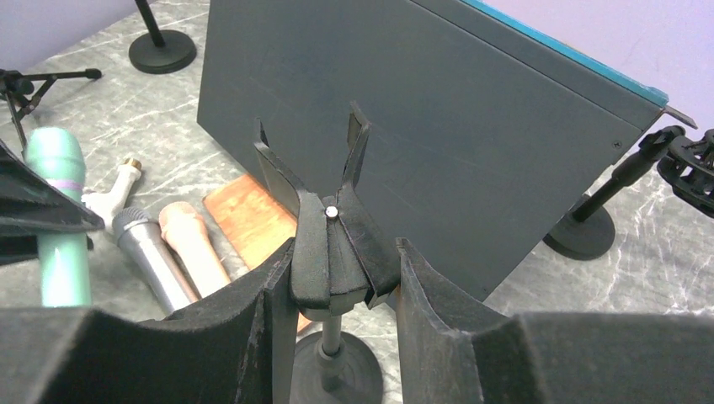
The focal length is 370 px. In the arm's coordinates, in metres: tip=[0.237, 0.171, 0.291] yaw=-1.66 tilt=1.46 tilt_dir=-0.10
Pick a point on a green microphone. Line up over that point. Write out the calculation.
Green microphone: pixel (53, 151)
Going straight down, the gripper lands at: (349, 246)
Error right in the picture ≈ -0.276 m
Error up in the picture ≈ 0.157 m
Picture right, in the arm's axes = (cos(yaw), sin(yaw)) = (cos(-1.66), sin(-1.66)) = (-0.089, -0.996)
Picture up, in the arm's axes = (-sin(yaw), cos(yaw)) = (0.996, -0.089)
Move = error right × picture right + error up × picture up = -0.276 × (-0.089, -0.996) + 0.157 × (0.996, -0.089) = (0.181, 0.261) m
Goal = tip + move = (0.237, 0.171) + (0.181, 0.261) = (0.418, 0.432) m
Length of the move = √(0.181² + 0.261²) = 0.318 m
Lined up before moving (within 0.02 m)? 0.318 ≥ 0.02, so no
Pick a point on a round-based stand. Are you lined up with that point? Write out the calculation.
Round-based stand: pixel (581, 240)
Going straight down, the gripper lands at: (349, 246)
Error right in the picture ≈ 0.311 m
Error up in the picture ≈ 0.156 m
Picture right, in the arm's axes = (cos(yaw), sin(yaw)) = (cos(-1.66), sin(-1.66)) = (-0.089, -0.996)
Picture up, in the arm's axes = (-sin(yaw), cos(yaw)) = (0.996, -0.089)
Move = error right × picture right + error up × picture up = 0.311 × (-0.089, -0.996) + 0.156 × (0.996, -0.089) = (0.128, -0.324) m
Goal = tip + move = (0.237, 0.171) + (0.128, -0.324) = (0.365, -0.153) m
Length of the move = √(0.128² + (-0.324)²) = 0.348 m
Lined up (within 0.02 m)? 0.348 ≥ 0.02, so no
